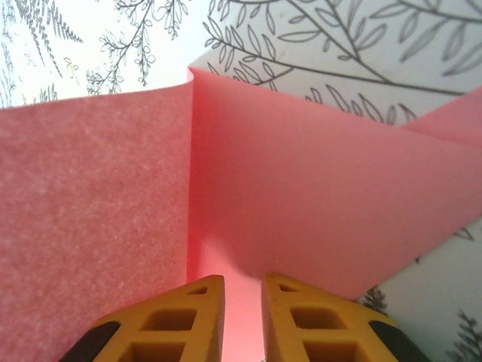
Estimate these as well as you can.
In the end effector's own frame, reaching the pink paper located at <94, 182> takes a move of 2.8 centimeters left, 4.7 centimeters up and 1.9 centimeters back.
